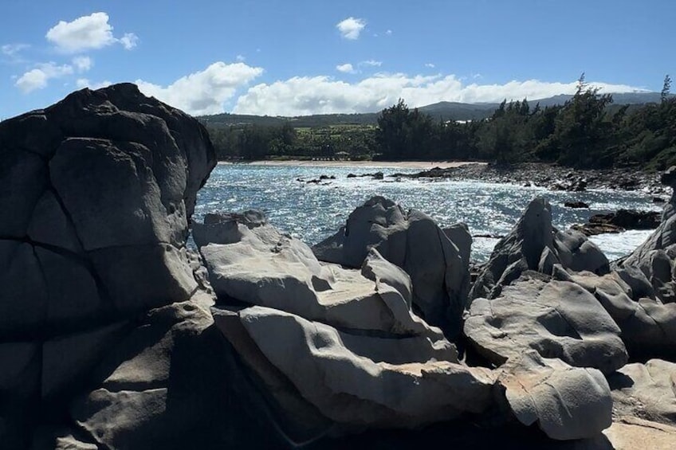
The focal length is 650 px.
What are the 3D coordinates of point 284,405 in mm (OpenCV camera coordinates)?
(-520, 1748, 6297)

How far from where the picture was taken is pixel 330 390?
20.1ft

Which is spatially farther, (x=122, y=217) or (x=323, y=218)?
(x=323, y=218)

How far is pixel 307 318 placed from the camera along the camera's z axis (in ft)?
21.9

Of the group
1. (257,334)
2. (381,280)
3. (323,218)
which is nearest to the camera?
(257,334)

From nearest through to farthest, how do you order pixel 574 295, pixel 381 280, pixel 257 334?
pixel 257 334
pixel 381 280
pixel 574 295

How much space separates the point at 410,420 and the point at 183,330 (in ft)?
8.07

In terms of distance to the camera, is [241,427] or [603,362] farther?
[603,362]

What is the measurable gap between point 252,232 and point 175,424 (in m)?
2.92

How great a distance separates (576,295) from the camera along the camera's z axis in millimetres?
9898

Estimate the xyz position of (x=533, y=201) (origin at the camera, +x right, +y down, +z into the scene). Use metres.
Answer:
(4.03, -0.49, 13.42)

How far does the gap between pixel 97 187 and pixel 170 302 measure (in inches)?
56.5

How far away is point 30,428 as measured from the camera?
19.5 ft

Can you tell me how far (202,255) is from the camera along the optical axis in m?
7.29

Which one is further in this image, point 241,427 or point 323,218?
point 323,218

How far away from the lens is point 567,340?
347 inches

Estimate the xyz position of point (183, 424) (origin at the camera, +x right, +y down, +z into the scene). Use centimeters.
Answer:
(-144, 186, 608)

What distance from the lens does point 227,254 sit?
735 cm

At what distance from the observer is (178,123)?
841cm

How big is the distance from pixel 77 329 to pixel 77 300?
0.96 ft

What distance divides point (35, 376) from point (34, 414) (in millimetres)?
361

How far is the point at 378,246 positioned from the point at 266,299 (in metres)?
4.18

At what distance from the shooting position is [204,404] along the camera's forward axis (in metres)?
6.23
